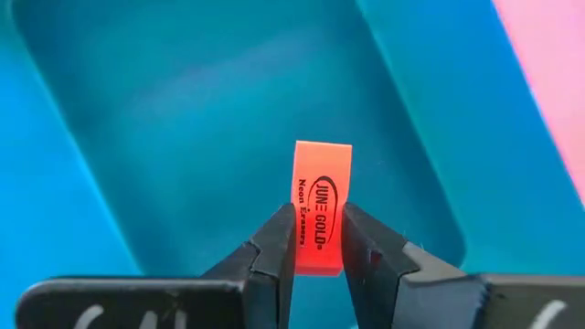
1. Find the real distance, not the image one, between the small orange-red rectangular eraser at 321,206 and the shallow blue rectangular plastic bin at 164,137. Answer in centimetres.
9.7 centimetres
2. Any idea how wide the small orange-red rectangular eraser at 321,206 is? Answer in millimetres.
17 millimetres
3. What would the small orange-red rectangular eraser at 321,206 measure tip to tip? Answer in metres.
0.046 metres
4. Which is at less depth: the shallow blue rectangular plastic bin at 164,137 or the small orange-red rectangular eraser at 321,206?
The small orange-red rectangular eraser
